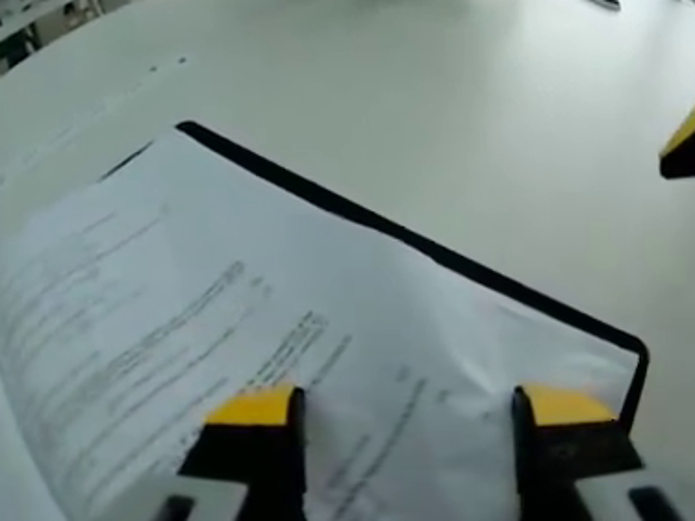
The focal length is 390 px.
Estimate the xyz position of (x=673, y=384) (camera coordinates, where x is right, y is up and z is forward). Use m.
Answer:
(0.135, -0.060, 0.118)

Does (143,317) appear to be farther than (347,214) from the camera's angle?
No

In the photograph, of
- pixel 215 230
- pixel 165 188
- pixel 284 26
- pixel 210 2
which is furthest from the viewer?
pixel 210 2

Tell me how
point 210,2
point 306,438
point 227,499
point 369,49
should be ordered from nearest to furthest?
point 227,499
point 306,438
point 369,49
point 210,2

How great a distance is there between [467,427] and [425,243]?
0.09 metres

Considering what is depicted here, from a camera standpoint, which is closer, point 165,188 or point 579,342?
point 579,342

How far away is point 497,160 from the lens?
213 mm

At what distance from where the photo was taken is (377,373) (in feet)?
0.43

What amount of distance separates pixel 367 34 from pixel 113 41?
417 mm

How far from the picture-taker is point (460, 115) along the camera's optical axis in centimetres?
24.6

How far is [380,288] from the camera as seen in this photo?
15.5 cm

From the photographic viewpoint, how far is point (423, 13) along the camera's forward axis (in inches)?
15.59

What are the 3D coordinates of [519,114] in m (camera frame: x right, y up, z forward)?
(0.121, 0.103, 0.244)

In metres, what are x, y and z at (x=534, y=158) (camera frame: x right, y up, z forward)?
(0.114, 0.061, 0.213)

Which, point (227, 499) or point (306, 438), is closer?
point (227, 499)

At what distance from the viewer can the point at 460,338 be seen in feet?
0.45

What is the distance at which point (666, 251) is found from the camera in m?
0.16

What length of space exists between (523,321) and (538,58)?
0.989ft

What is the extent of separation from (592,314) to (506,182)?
0.295 ft

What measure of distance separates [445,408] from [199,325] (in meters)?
0.10

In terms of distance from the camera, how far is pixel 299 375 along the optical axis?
0.443 ft

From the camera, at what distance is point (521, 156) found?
0.21 m

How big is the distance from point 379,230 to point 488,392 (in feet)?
0.30
